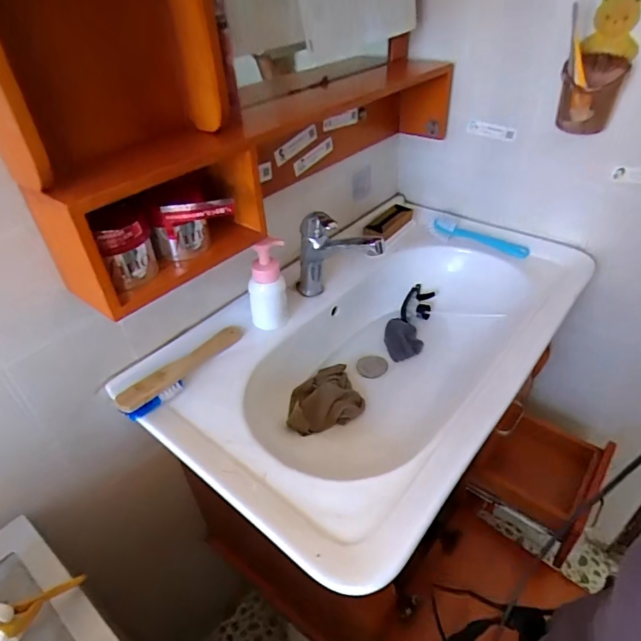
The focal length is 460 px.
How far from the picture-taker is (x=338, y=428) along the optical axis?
75.8cm

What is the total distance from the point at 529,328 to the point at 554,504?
38.5 centimetres

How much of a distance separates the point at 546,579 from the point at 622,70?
0.91 metres

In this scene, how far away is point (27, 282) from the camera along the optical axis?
54.8 centimetres

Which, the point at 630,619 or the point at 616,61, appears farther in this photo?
the point at 616,61

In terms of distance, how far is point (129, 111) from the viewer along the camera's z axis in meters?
0.56

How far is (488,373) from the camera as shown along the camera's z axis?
0.76 meters

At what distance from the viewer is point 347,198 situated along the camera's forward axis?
1155 millimetres

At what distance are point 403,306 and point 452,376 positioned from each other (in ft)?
0.69

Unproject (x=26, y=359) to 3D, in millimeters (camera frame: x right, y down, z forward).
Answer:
(-367, 49, 573)

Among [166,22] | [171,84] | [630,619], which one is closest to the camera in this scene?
[630,619]

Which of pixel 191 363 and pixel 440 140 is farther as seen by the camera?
pixel 440 140

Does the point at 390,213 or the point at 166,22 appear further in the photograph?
the point at 390,213

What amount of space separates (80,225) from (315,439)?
45.9 cm

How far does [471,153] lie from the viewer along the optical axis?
964mm

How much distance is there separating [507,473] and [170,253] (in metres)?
0.82

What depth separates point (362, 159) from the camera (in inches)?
38.92

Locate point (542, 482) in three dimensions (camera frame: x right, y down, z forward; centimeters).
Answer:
(47.3, 34.5, 97.8)

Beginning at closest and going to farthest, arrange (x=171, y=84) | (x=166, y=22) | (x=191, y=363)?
(x=166, y=22) → (x=171, y=84) → (x=191, y=363)

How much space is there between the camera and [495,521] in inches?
53.19

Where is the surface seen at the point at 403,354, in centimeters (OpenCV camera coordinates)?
(15.8, 6.5, 87.6)

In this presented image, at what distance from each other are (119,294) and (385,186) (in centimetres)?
69.5

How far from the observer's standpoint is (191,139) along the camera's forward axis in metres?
0.59
